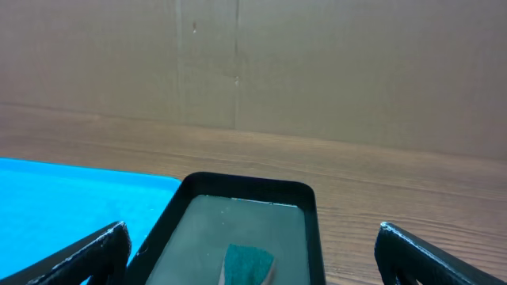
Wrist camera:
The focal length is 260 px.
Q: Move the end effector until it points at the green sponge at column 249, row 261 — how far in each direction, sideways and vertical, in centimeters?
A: left 0.3; down 16.5
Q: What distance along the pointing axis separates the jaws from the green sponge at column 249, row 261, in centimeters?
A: 12.8
